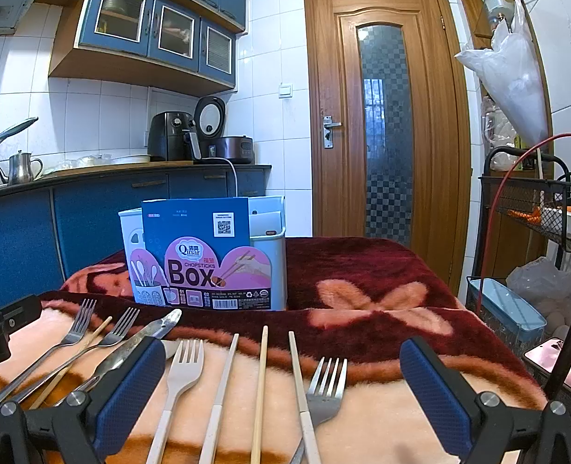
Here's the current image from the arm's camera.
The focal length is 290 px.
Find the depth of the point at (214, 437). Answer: The z-distance from the camera to the point at (214, 437) is 0.120 m.
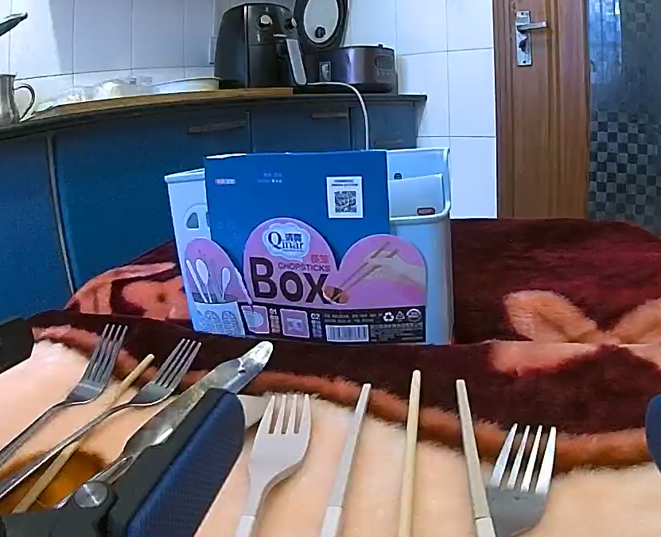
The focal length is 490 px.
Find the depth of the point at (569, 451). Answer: The z-distance from the camera to the point at (569, 451) is 0.172 m.
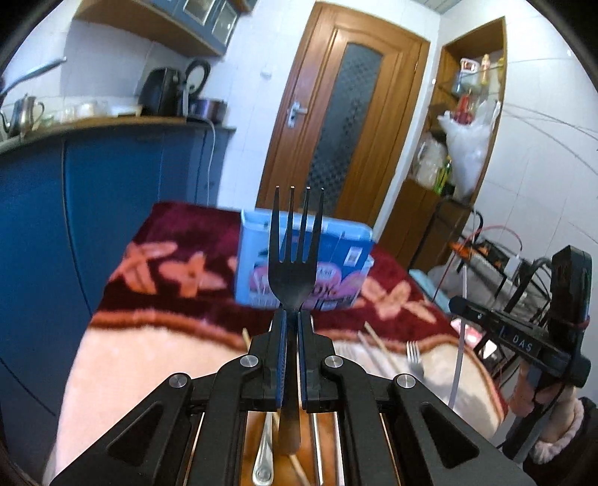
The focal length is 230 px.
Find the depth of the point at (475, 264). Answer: The z-distance from the camera to the point at (475, 264) is 0.444 m.
